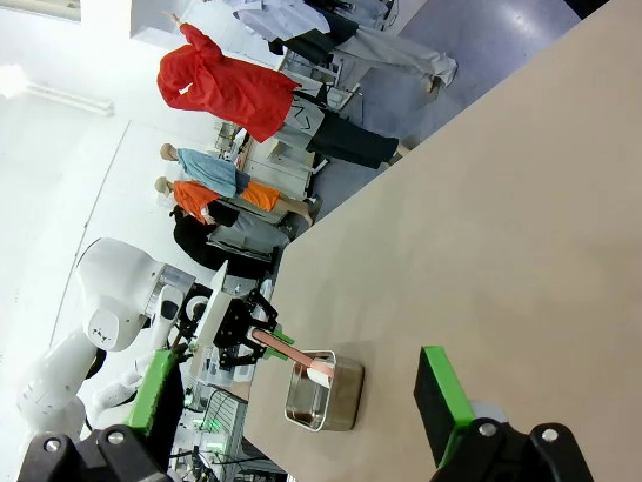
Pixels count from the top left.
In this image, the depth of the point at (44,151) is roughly 10.7 ft.
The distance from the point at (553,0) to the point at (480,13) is 2.2 ft.
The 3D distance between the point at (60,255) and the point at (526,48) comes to 12.1 ft.
